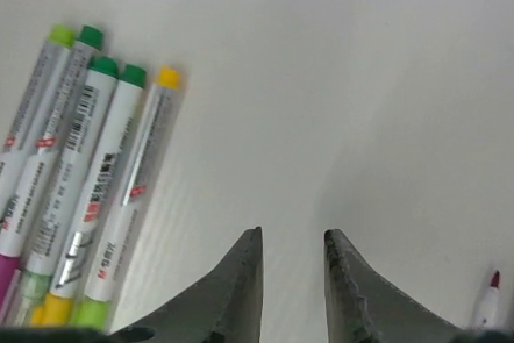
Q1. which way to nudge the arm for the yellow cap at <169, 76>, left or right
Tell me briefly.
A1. Left.

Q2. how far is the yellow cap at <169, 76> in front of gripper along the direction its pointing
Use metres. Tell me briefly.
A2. About 0.08 m along the axis.

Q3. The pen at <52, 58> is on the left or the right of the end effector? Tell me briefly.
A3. Looks like left.

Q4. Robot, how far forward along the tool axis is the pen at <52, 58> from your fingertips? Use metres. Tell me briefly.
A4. Around 0.09 m forward.

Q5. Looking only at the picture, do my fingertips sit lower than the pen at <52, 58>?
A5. Yes.

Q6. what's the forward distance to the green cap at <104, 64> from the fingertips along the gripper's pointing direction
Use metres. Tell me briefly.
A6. Roughly 0.08 m ahead of the tips.

